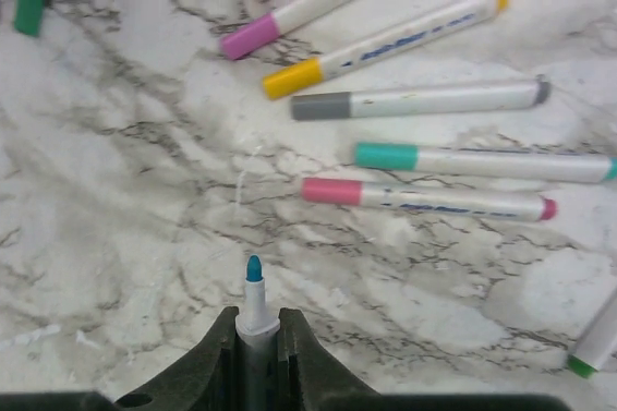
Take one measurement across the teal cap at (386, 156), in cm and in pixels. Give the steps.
Actual span ~ 3.0 cm
Endpoints: (355, 155), (416, 157)
Apparent span = sqrt((416 - 355)**2 + (157 - 155)**2) = 61 px
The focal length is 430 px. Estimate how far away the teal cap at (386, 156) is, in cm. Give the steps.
Depth = focal length * actual span / apparent span = 430 * 3.0 / 61 = 21.1 cm
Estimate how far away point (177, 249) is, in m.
0.247
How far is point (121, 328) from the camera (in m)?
0.258
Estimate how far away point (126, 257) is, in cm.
25.3
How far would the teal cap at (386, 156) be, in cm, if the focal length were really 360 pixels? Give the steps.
Depth = focal length * actual span / apparent span = 360 * 3.0 / 61 = 17.7 cm
